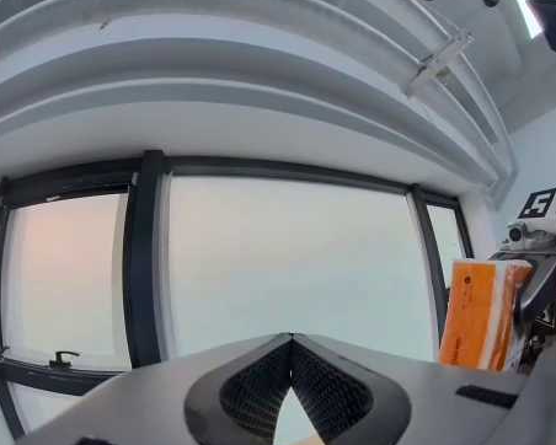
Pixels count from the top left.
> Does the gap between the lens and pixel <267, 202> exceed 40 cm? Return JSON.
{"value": true}
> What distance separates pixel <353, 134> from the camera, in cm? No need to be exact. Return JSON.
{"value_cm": 72}
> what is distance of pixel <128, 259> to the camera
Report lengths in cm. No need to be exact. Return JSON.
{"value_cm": 54}
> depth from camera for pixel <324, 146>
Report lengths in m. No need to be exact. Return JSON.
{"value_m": 0.80}
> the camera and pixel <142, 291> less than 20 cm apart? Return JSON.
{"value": false}
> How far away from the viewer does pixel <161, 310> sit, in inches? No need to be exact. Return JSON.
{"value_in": 22}
